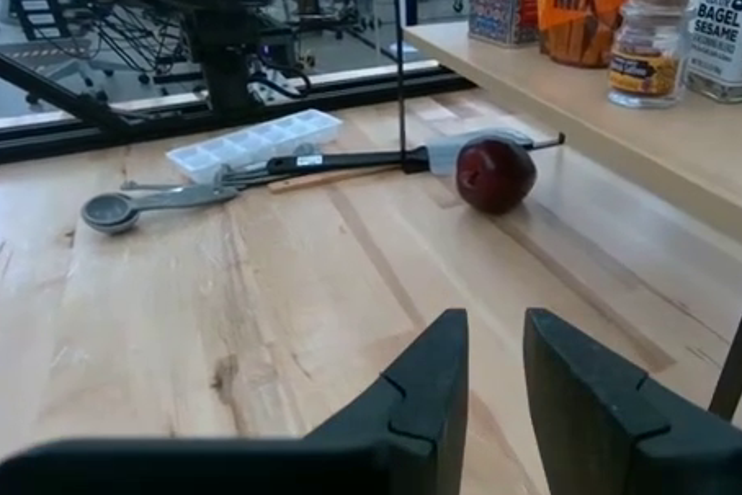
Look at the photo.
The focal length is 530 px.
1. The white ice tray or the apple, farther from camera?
the white ice tray
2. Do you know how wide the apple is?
approx. 0.069 metres
